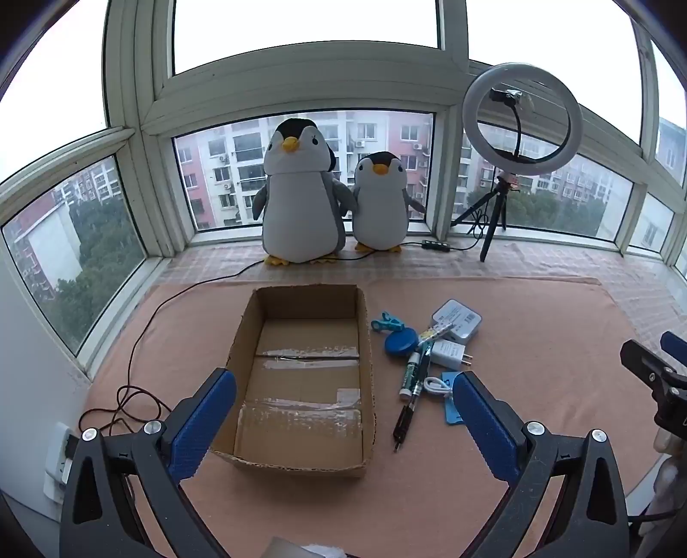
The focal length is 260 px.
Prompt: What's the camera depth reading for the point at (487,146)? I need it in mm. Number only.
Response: 415

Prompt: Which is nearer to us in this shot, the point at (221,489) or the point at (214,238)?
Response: point at (221,489)

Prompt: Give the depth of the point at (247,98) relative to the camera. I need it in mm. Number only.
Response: 401

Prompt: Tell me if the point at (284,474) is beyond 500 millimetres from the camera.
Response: No

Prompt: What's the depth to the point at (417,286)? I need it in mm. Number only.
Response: 494

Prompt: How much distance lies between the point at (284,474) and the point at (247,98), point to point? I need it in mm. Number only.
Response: 632

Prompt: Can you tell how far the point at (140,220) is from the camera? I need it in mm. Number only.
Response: 511

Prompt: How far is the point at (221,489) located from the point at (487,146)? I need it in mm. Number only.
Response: 706

